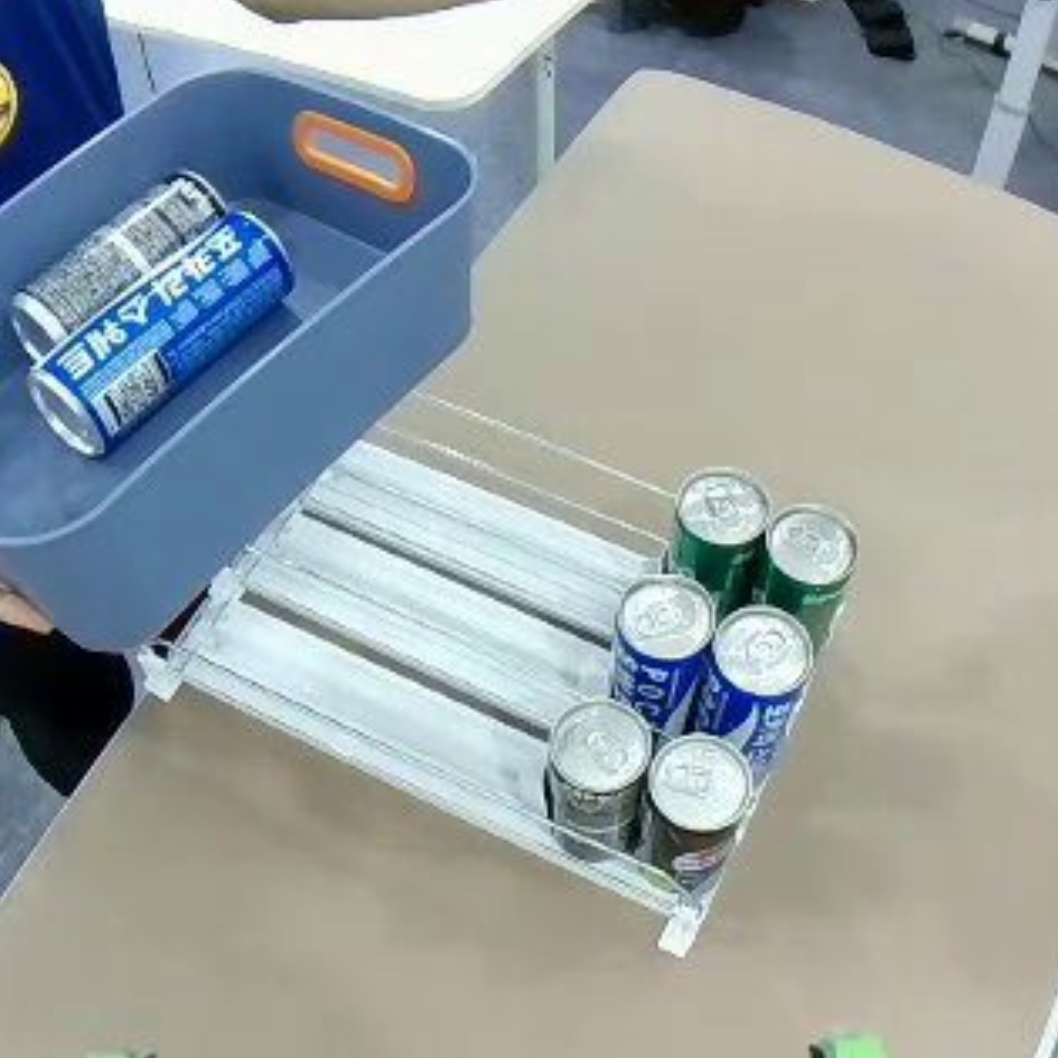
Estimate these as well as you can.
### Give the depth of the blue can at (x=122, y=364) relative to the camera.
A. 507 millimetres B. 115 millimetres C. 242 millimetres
A. 507 millimetres

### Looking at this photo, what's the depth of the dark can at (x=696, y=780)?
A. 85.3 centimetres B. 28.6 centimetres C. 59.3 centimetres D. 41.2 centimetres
C. 59.3 centimetres

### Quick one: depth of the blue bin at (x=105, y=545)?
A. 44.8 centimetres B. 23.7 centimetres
A. 44.8 centimetres

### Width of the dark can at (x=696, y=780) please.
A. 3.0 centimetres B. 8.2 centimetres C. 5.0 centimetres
C. 5.0 centimetres

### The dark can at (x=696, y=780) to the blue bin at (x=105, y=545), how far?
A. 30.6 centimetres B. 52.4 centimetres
A. 30.6 centimetres

